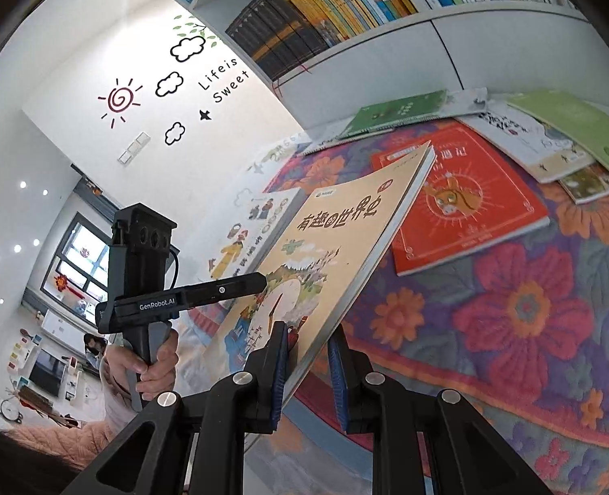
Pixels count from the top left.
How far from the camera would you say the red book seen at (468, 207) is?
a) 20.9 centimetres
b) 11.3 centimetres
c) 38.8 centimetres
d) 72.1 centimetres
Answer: a
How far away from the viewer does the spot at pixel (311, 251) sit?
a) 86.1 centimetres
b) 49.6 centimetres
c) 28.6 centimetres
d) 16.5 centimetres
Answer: d
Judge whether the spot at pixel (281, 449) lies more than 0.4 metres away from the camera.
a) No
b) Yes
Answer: a
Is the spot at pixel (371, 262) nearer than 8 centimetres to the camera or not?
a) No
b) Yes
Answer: a
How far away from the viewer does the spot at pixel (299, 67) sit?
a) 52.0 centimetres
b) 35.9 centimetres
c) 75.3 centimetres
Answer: a
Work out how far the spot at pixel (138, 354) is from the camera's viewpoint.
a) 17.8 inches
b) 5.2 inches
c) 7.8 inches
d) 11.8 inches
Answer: c
